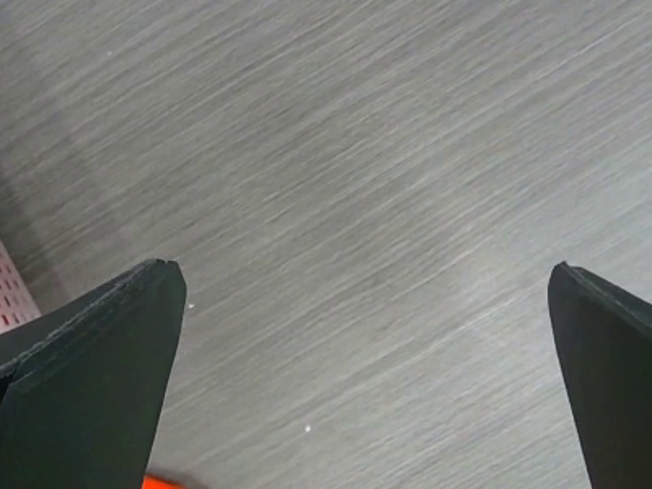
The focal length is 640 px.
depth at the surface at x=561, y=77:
14 inches
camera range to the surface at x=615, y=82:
14 inches
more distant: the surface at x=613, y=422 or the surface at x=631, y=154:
the surface at x=631, y=154
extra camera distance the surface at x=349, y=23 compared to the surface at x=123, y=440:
10 inches
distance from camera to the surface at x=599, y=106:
14 inches
